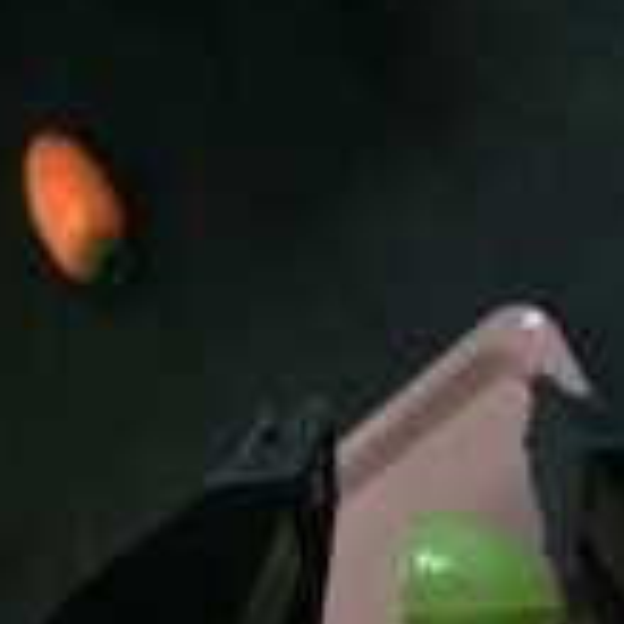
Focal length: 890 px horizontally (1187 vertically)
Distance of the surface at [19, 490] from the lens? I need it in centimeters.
44.9 centimeters
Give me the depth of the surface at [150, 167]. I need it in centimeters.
44.4 centimeters
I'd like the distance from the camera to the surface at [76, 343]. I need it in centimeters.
44.8 centimeters
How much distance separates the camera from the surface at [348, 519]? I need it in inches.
13.1 inches
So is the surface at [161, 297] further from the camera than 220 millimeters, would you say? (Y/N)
Y
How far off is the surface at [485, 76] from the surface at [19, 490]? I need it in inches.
10.7 inches
